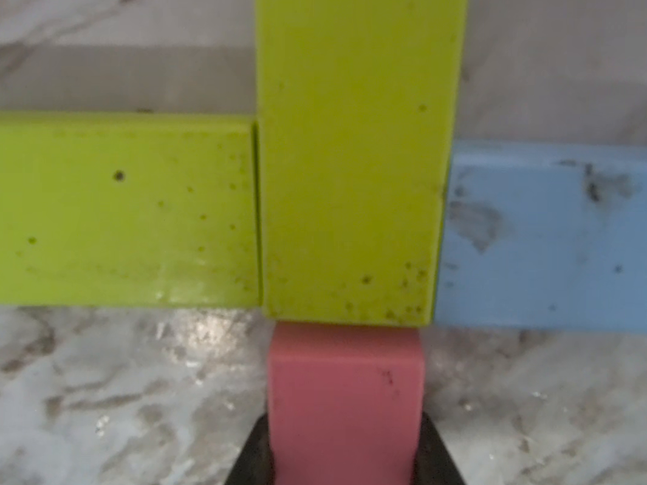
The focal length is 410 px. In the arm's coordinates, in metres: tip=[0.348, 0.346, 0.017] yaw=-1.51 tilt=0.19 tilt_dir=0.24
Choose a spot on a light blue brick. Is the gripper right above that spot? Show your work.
Light blue brick: pixel (627, 240)
Where the gripper would land: (347, 437)
Gap right in the picture ≈ 0.046 m
Gap up in the picture ≈ 0.051 m
Picture right, in the arm's axes = (cos(yaw), sin(yaw)) = (cos(-1.51), sin(-1.51)) = (0.061, -0.998)
Picture up, in the arm's axes = (-sin(yaw), cos(yaw)) = (0.998, 0.061)
Move = gap right × picture right + gap up × picture up = 0.046 × (0.061, -0.998) + 0.051 × (0.998, 0.061) = (0.054, -0.043) m
Goal = tip + move = (0.348, 0.346) + (0.054, -0.043) = (0.402, 0.303) m
Length of the move = √(0.054² + (-0.043)²) = 0.069 m
Lined up (within 0.02 m)? 0.069 ≥ 0.02, so no
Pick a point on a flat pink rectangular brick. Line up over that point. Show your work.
Flat pink rectangular brick: pixel (344, 379)
Where the gripper would land: (347, 437)
Gap right in the picture ≈ 0.001 m
Gap up in the picture ≈ 0.027 m
Picture right, in the arm's axes = (cos(yaw), sin(yaw)) = (cos(-1.51), sin(-1.51)) = (0.061, -0.998)
Picture up, in the arm's axes = (-sin(yaw), cos(yaw)) = (0.998, 0.061)
Move = gap right × picture right + gap up × picture up = 0.001 × (0.061, -0.998) + 0.027 × (0.998, 0.061) = (0.027, 0.001) m
Goal = tip + move = (0.348, 0.346) + (0.027, 0.001) = (0.375, 0.347) m
Length of the move = √(0.027² + 0.001²) = 0.027 m
Lined up already (within 0.02 m)? 0.027 ≥ 0.02, so no
